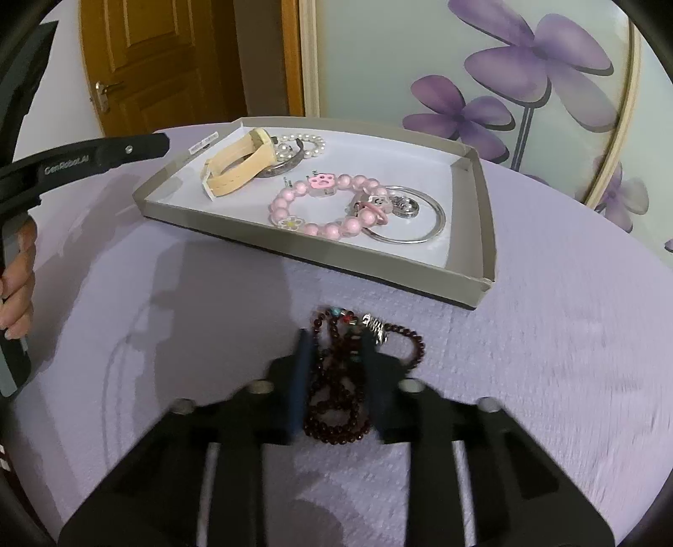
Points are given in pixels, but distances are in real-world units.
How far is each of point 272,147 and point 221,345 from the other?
0.18 m

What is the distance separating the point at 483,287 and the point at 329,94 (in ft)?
2.17

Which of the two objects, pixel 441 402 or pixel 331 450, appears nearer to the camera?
pixel 441 402

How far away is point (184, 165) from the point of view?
0.24 meters

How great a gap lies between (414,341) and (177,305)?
14.3cm

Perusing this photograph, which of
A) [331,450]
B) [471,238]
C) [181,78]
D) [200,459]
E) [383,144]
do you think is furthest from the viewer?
[181,78]

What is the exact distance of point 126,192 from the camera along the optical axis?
0.807 feet

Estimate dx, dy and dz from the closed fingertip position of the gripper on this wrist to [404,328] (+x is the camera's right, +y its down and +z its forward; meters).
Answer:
(0.035, -0.007, 0.002)

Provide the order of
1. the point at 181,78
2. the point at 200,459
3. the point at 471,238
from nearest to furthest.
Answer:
the point at 200,459
the point at 471,238
the point at 181,78

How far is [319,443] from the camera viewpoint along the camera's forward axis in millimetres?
98

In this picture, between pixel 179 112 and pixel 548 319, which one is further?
pixel 179 112

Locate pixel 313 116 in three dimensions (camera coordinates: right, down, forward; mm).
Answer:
(-60, -429, 618)

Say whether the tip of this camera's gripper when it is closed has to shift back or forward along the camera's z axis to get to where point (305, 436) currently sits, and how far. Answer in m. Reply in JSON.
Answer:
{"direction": "back", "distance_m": 0.029}

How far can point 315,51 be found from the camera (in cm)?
46.8

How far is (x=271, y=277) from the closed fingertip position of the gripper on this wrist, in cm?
5.9

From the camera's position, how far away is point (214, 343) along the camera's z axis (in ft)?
0.42

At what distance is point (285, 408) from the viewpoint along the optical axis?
6.8cm

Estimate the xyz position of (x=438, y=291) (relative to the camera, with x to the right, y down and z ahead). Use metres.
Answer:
(0.056, 0.010, 0.134)

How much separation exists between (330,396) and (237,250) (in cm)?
11.5

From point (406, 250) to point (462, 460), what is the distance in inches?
5.15

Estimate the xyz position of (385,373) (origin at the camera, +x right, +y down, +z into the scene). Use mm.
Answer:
(17, 35, 85)

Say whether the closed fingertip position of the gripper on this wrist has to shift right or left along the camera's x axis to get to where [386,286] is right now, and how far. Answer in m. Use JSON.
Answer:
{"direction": "right", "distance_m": 0.029}

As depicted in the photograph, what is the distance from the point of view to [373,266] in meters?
0.14

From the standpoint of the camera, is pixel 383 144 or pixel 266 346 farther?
pixel 383 144

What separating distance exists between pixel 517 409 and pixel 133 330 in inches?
9.26

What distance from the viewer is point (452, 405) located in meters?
0.07

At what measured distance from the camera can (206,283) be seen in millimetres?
154
